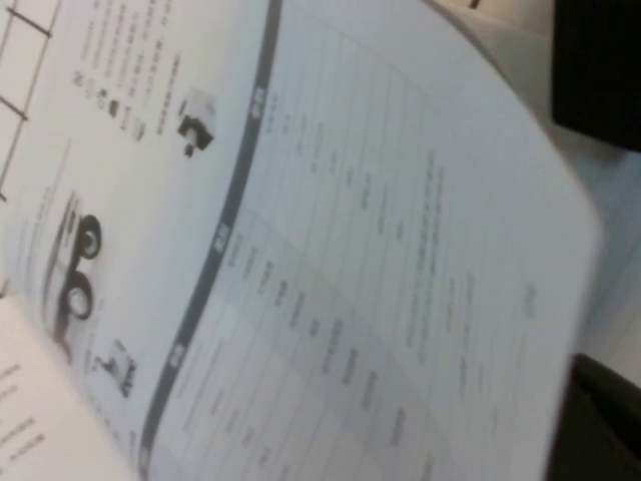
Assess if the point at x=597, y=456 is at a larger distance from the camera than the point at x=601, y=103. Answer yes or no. No
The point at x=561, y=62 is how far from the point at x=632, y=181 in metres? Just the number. 0.038
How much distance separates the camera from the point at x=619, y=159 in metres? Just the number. 0.162
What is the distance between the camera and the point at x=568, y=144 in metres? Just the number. 0.172
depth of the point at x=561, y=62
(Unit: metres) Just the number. 0.167
